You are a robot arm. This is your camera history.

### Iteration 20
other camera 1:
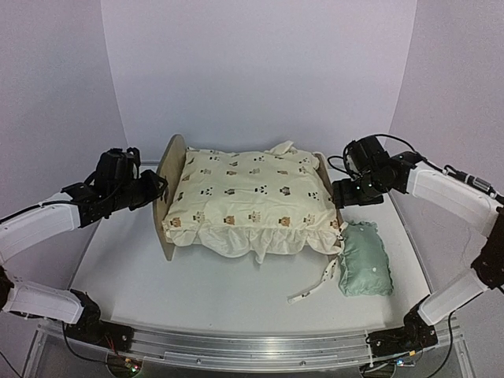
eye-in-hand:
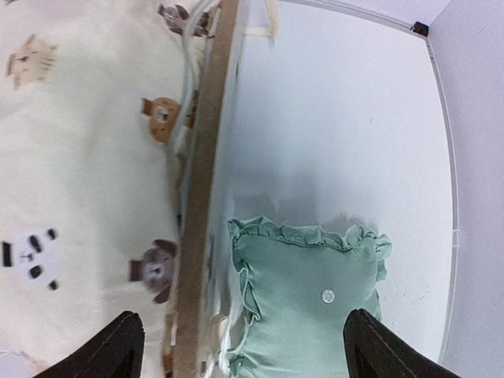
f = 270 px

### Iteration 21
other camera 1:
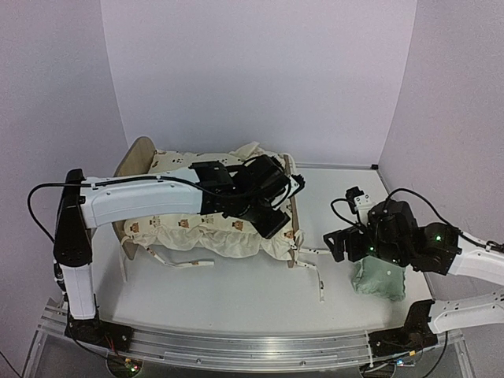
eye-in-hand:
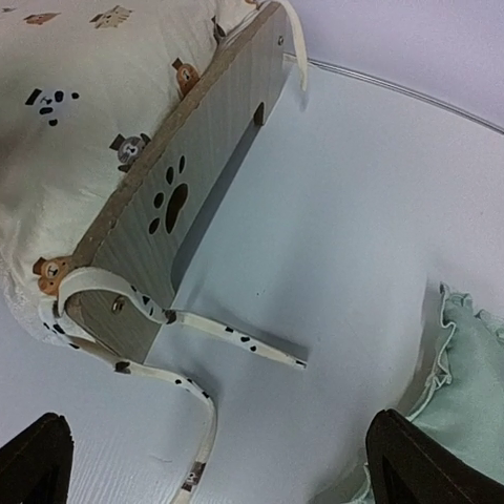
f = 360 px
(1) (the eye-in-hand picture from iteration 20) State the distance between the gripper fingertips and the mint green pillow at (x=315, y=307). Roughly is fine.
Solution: About 0.14 m.
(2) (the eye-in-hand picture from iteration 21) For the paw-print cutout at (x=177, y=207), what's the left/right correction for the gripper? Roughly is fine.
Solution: 0.03 m to the left to line up with the paw-print cutout at (x=177, y=207).
